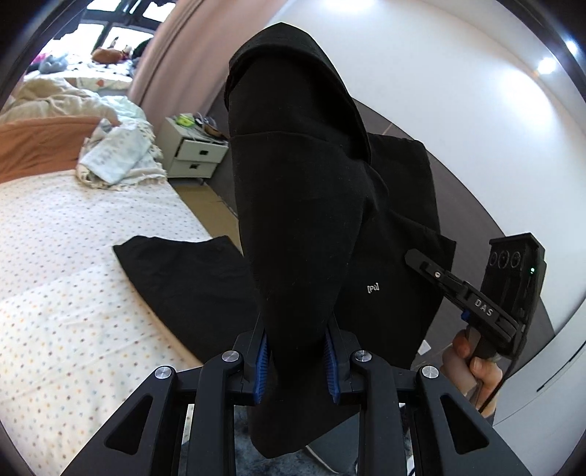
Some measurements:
Q: Report the depth value at the large black garment seen at 304,205.
[A] 8.6 centimetres
[B] 18.4 centimetres
[C] 39.5 centimetres
[D] 4.0 centimetres
A: A
Q: Pick the farther one: the surface at 221,324 or the surface at 416,268.
[A] the surface at 221,324
[B] the surface at 416,268
A: A
Q: Give the depth of the surface at 117,291 relative to the camera.
[A] 80.3 centimetres
[B] 36.8 centimetres
A: B
Q: At what distance from the camera does the surface at 324,321 appear?
[A] 9.5 centimetres
[B] 6.7 centimetres
A: A
Q: How distant is the surface at 221,324 from the large black garment seen at 304,205?
[A] 36.6 centimetres
[B] 70.7 centimetres
[C] 18.9 centimetres
[D] 9.8 centimetres
A: A
Q: For this photo, is the surface at 149,292 or the surface at 231,284 closer to the camera?
[A] the surface at 149,292
[B] the surface at 231,284
A: A
Q: depth of the surface at 257,138
[A] 1.1 centimetres
[B] 2.1 centimetres
[C] 4.2 centimetres
[D] 8.3 centimetres
A: D
Q: How far from the surface at 416,268 is the surface at 231,284?
[A] 68.9 centimetres
[B] 41.0 centimetres
[C] 24.4 centimetres
A: B
